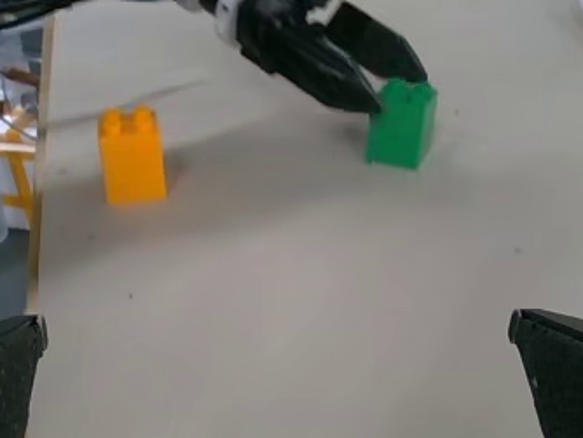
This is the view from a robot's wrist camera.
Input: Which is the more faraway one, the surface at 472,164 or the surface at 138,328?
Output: The surface at 472,164.
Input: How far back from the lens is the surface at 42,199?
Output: Around 364 mm.
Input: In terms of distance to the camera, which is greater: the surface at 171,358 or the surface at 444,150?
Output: The surface at 444,150.
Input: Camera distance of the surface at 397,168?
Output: Around 402 mm.
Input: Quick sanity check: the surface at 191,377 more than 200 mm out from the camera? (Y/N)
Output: Y.
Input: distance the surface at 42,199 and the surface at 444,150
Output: Around 233 mm.
